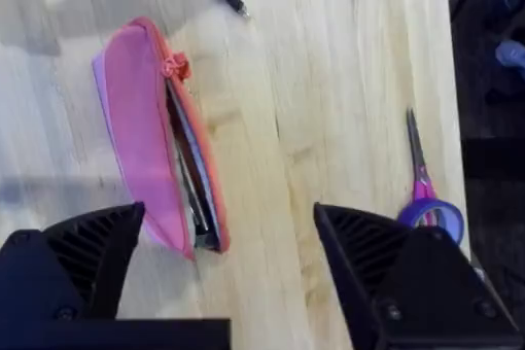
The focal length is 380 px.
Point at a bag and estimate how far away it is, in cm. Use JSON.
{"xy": [158, 133], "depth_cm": 31.0}
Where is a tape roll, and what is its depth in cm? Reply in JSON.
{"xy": [425, 205], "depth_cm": 52.1}
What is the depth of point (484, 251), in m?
2.02
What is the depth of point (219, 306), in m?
0.44
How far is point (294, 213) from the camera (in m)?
0.47
